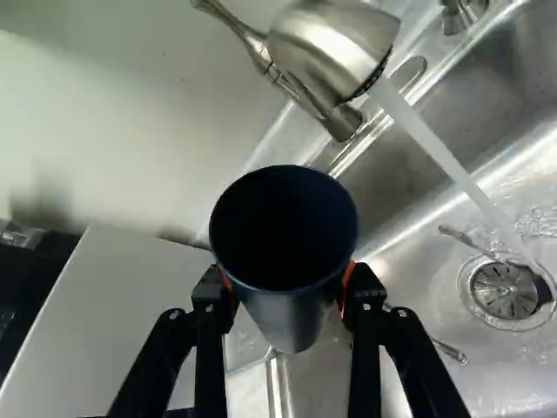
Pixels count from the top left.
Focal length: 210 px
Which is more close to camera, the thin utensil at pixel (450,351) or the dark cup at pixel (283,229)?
dark cup
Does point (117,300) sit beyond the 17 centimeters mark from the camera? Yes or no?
yes
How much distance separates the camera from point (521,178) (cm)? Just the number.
31.8
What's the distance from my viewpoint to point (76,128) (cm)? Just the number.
38.4
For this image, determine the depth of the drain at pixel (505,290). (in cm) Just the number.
30.5
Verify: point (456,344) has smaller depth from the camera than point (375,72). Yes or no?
no
